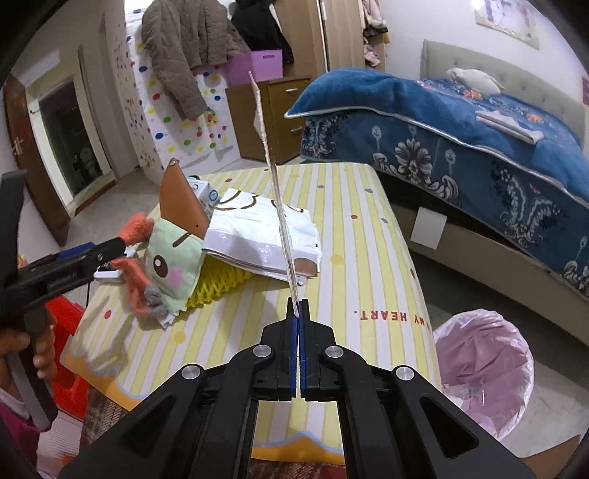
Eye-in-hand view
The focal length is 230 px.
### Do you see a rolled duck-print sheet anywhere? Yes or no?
No.

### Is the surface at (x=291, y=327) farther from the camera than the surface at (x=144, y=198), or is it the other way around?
The surface at (x=144, y=198).

